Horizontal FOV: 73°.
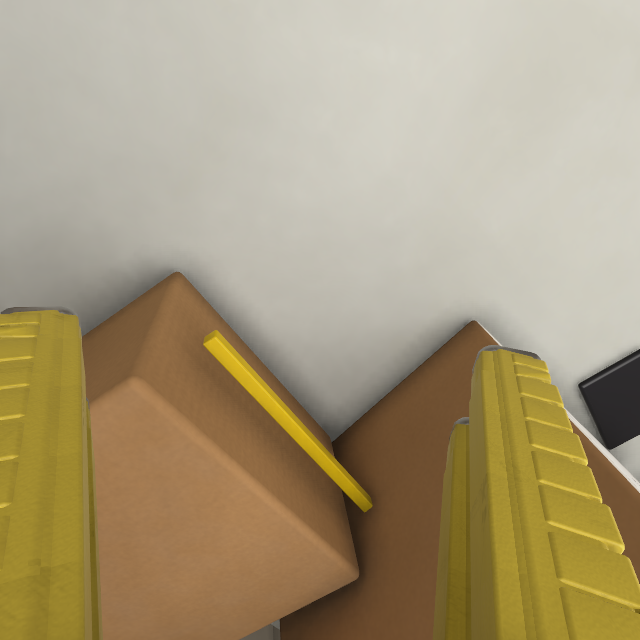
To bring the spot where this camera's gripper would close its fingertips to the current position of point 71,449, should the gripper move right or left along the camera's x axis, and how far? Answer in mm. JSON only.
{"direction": "left", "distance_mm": 33}

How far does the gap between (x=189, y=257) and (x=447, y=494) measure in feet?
1.426

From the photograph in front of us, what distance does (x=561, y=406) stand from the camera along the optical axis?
114 mm

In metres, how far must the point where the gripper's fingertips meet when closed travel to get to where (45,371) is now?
0.070

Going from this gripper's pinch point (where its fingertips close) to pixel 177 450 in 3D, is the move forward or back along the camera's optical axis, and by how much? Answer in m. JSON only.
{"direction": "forward", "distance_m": 0.204}

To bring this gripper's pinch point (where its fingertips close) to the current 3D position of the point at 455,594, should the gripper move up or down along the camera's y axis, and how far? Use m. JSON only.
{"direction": "down", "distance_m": 0.040}

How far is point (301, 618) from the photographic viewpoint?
1.661 feet

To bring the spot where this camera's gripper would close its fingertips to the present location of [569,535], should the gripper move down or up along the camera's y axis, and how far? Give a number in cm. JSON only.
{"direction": "down", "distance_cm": 1.7}

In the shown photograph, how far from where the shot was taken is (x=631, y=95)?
1.575ft

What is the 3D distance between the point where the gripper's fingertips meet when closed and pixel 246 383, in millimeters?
280

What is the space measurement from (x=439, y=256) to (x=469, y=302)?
0.278 ft

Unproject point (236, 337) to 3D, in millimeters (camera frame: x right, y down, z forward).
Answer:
(-104, 22, 540)

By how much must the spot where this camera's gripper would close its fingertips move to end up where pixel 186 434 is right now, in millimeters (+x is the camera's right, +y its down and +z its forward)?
(-94, 70, 198)

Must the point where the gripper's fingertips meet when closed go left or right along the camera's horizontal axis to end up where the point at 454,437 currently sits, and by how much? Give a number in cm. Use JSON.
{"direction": "right", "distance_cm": 5.8}

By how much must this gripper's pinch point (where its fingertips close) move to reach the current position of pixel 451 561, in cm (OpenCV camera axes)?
(4.3, 3.6, -4.2)

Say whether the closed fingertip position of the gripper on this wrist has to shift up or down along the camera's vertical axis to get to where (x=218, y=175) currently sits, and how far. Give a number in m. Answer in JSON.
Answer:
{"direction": "up", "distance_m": 0.176}

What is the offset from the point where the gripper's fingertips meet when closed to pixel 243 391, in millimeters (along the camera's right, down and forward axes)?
(-71, 56, 322)

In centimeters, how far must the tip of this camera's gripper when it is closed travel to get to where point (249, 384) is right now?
28.0

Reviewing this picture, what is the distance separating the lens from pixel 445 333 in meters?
0.599

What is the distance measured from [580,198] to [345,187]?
0.294m
